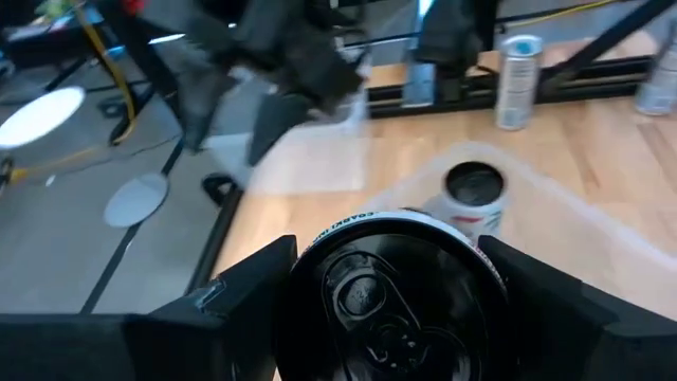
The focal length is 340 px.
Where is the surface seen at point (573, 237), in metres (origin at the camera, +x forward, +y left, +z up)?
(0.421, -0.289, -0.054)

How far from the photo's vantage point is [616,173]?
46.3 cm

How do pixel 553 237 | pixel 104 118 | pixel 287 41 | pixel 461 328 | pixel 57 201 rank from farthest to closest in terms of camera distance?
pixel 104 118, pixel 57 201, pixel 553 237, pixel 287 41, pixel 461 328

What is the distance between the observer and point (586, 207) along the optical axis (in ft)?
1.447

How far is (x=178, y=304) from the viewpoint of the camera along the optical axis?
0.065 meters

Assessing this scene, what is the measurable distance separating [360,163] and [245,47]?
11.03 inches

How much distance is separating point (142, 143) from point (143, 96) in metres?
0.608

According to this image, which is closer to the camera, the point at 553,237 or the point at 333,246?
the point at 333,246

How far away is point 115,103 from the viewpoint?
9.087 feet

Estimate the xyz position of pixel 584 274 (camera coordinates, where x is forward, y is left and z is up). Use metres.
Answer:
(0.391, -0.280, -0.093)

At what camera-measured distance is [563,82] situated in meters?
0.541

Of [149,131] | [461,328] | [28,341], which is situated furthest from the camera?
[149,131]

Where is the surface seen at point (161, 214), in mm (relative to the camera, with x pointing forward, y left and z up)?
(1890, 1000, -113)

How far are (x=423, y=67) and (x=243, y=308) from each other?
27.23 inches

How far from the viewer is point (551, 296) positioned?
6.7cm

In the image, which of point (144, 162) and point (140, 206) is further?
point (144, 162)

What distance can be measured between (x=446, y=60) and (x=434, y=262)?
0.523 m

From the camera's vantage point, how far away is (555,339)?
6.6 cm

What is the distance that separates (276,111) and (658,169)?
50.1cm

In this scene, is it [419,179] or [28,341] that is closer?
[28,341]

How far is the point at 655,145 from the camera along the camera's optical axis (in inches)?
18.67

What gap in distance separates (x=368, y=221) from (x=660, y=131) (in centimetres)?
61.7

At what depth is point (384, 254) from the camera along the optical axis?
78 mm
